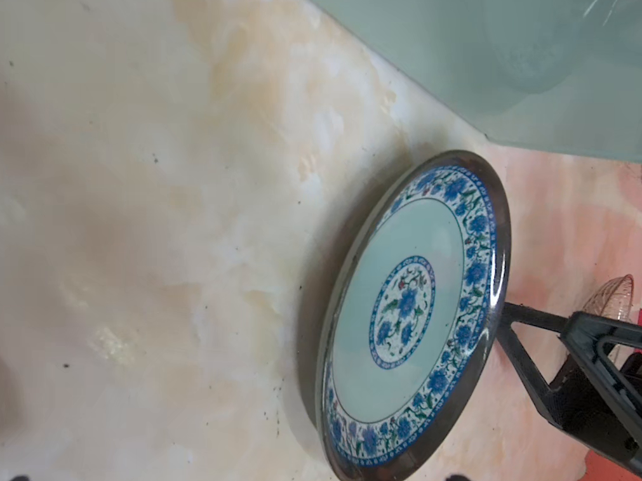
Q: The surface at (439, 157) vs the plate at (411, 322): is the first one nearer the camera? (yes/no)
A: yes
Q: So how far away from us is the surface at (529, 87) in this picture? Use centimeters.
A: 15.8 centimeters
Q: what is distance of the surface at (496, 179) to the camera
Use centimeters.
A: 22.8 centimeters
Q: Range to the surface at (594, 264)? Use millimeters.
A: 481 millimeters
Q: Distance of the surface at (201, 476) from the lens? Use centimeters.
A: 14.5 centimeters
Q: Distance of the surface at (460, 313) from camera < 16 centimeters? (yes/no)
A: no
